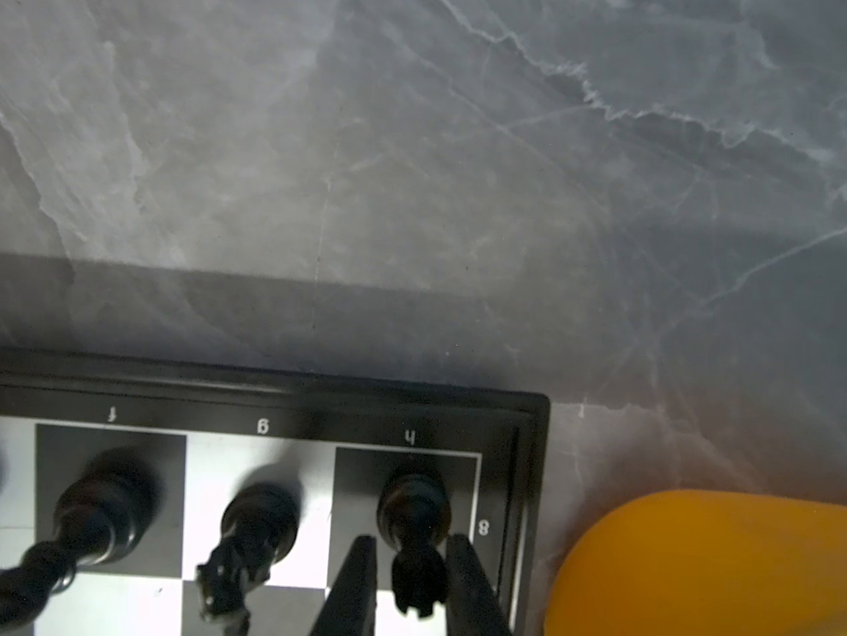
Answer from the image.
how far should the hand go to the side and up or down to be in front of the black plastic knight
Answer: I'd say 1.3 inches left and 0.2 inches up.
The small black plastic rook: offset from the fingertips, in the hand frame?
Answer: Shift 0.1 inches right, 0.1 inches up and 0.3 inches forward.
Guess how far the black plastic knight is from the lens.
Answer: Looks like 3.7 inches.
